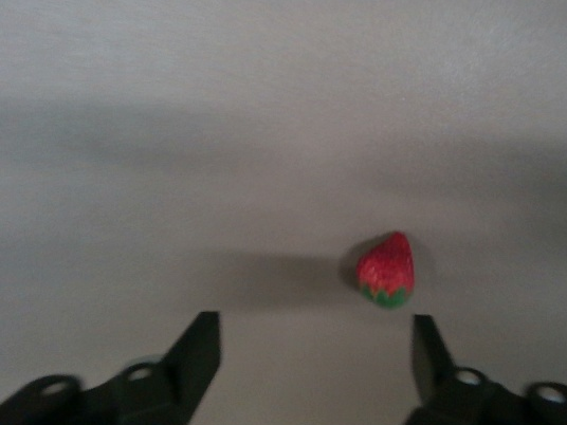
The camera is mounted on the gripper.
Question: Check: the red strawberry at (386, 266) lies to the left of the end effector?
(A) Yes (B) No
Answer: B

